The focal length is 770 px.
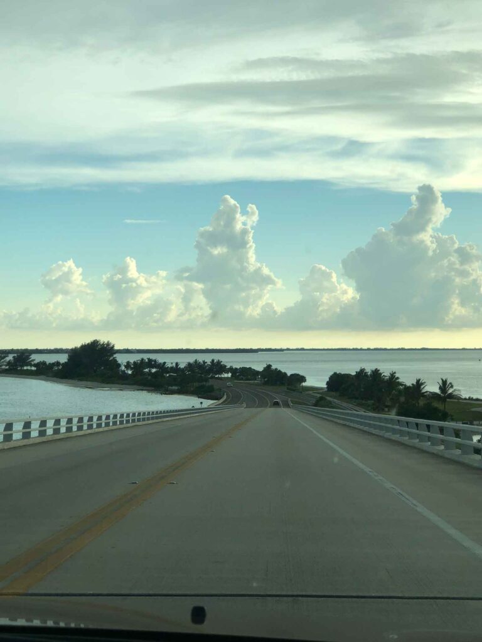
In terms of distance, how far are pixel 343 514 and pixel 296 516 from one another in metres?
0.68

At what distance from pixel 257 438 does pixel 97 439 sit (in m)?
5.62

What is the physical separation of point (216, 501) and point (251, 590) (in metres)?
4.94

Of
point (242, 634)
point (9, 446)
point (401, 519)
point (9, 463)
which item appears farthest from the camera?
point (9, 446)

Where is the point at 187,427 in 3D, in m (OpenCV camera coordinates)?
(-2.50, 5.04, 36.16)

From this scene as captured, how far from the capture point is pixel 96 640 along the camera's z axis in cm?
454

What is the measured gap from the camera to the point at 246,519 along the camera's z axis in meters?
10.1

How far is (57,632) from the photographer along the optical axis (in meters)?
4.62

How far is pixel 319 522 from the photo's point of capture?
9859mm

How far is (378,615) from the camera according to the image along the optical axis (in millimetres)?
5859

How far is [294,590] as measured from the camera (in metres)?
6.64

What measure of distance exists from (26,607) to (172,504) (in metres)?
5.81

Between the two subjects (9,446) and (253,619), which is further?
(9,446)

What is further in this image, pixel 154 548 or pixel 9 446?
pixel 9 446

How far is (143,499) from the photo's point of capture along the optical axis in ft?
38.4

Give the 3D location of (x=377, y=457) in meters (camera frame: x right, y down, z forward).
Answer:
(3.41, 3.43, 19.20)

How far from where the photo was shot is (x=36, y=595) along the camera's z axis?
6352 millimetres

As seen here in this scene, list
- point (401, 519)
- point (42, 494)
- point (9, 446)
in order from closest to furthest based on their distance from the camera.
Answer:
point (401, 519) → point (42, 494) → point (9, 446)

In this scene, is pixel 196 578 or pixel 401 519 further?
pixel 401 519

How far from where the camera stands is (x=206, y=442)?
24625mm

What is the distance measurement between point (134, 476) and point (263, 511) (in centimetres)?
460

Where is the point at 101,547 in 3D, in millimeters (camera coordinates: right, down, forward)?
(-1519, 2467, 8352)

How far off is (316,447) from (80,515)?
44.4 ft
